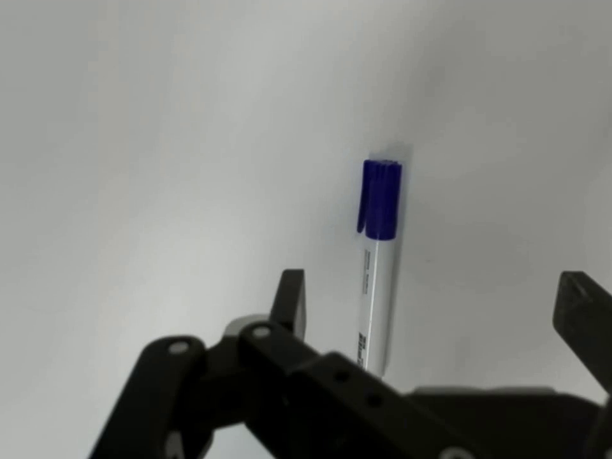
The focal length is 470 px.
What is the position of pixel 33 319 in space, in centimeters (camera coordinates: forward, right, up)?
(28.7, -15.8, -5.3)

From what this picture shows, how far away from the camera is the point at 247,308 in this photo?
0.881 ft

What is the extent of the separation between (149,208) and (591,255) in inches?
9.26

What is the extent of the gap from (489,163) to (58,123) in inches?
8.52

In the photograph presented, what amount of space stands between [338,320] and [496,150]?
0.410 ft

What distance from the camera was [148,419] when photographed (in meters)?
0.089

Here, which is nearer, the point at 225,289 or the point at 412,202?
the point at 412,202

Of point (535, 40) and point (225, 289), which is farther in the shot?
point (225, 289)

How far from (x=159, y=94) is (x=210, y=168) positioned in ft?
0.139

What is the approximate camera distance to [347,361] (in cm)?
9.7

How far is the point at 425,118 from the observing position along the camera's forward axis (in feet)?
0.734

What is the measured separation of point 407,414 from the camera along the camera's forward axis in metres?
0.079

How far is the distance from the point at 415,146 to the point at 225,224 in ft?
0.353

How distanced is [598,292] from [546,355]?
147 mm

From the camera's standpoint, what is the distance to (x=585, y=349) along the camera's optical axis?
0.440 feet

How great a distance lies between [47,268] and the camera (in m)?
0.274

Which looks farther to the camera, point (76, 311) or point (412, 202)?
point (76, 311)

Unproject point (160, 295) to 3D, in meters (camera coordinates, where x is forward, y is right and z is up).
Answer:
(0.272, -0.081, -0.037)

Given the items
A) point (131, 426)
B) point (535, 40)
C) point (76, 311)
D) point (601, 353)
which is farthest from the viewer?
point (76, 311)

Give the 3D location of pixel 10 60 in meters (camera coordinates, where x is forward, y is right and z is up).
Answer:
(0.238, -0.141, 0.081)

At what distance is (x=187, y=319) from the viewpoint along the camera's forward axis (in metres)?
0.275

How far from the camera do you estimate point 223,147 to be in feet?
0.788

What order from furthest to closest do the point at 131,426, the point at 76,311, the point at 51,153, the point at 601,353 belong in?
the point at 76,311
the point at 51,153
the point at 601,353
the point at 131,426
